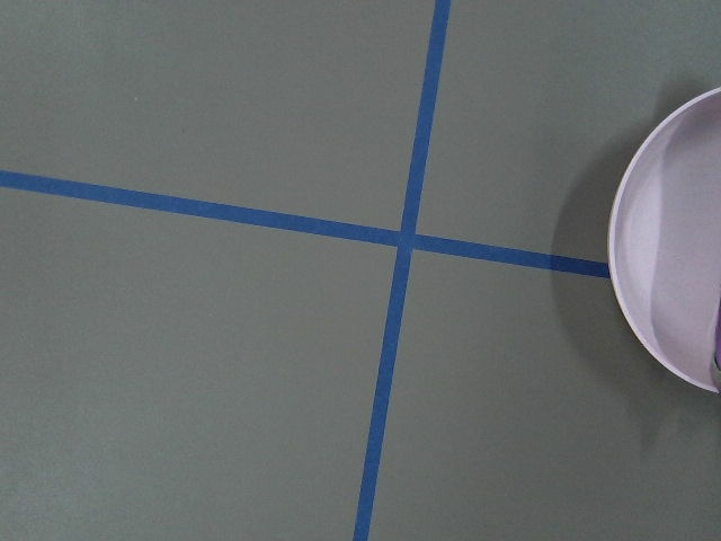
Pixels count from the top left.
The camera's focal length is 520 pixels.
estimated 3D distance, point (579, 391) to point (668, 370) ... 64 mm
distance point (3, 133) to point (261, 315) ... 200 mm
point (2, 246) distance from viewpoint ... 335 mm
